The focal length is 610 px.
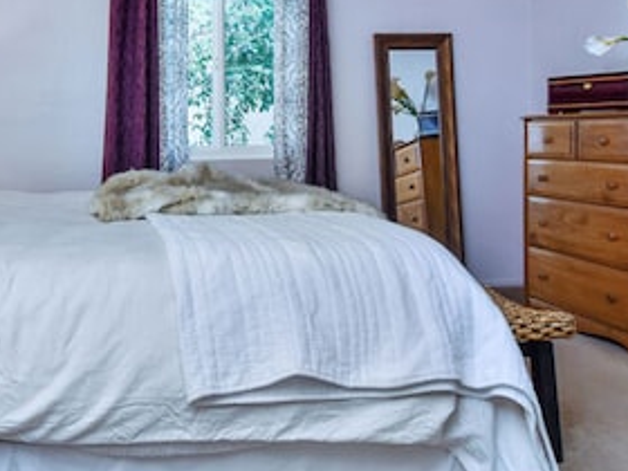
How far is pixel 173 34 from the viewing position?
132 inches

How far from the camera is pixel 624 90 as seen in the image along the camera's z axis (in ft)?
10.3

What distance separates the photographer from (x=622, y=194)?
9.85 ft

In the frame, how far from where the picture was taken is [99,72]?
333 centimetres

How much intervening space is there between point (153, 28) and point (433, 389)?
8.67 feet

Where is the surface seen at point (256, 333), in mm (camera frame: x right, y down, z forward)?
(-134, 199, 1341)

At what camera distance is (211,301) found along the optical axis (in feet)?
4.34

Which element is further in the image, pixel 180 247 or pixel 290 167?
pixel 290 167

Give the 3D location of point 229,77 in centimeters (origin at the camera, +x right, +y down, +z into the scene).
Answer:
(-53, -97, 362)

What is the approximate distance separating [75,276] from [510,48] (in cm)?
354

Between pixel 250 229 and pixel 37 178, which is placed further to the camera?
pixel 37 178

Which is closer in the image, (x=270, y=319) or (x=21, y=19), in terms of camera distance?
(x=270, y=319)

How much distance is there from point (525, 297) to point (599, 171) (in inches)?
36.4

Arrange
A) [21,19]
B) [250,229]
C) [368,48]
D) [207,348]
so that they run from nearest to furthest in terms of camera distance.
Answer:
[207,348] < [250,229] < [21,19] < [368,48]

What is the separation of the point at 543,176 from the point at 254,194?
1.82 metres

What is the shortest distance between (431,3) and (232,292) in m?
3.12

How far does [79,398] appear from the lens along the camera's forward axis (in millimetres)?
1246

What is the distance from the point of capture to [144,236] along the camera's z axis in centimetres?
161

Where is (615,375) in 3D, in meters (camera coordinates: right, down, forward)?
(1.17, 0.53, 2.88)

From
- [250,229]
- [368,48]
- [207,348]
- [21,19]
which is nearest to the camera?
[207,348]

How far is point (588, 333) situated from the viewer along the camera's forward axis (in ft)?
10.8

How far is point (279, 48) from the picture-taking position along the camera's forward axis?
11.6 feet

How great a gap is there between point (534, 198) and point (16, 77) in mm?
2931
